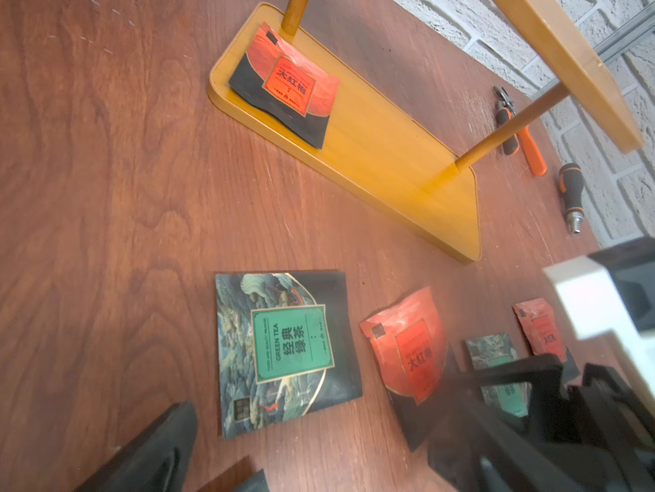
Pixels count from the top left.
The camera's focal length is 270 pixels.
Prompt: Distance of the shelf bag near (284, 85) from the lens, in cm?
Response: The camera is 23 cm from the shelf bag near (284, 85).

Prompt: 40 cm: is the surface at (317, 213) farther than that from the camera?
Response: No.

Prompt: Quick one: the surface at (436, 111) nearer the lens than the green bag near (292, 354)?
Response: No.

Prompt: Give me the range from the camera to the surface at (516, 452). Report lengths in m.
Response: It's about 0.07 m away.

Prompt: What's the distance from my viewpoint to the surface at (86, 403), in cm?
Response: It's 12 cm away.

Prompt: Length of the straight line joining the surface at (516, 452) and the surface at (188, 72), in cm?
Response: Just about 26 cm.

